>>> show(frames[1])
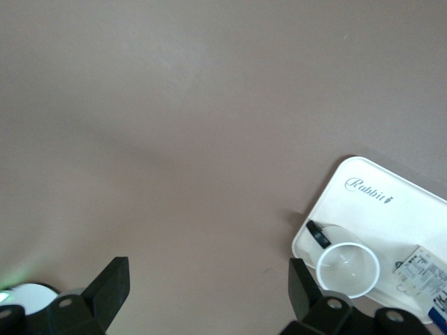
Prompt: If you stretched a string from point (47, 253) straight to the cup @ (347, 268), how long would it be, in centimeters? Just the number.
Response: 60.0

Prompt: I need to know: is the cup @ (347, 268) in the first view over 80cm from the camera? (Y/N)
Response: N

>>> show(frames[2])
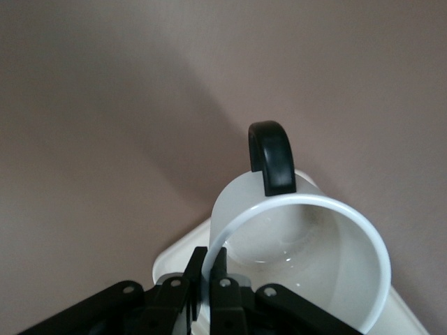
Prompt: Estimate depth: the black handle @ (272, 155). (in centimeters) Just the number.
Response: 12.4

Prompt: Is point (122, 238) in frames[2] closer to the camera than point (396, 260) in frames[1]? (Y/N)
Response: Y

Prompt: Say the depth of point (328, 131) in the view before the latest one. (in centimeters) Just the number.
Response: 47.2

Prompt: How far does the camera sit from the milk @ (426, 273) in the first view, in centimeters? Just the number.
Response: 44.0

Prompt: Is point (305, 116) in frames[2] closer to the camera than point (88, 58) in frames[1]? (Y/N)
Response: Y

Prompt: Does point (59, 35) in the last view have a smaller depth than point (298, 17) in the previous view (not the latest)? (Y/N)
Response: Y

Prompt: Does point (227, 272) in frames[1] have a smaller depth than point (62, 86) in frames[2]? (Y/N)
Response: N

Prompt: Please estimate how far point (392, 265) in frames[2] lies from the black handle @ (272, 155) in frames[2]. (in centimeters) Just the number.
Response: 26.9

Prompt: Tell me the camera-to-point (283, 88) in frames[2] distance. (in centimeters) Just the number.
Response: 29.2

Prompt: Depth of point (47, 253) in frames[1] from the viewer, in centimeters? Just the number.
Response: 56.3

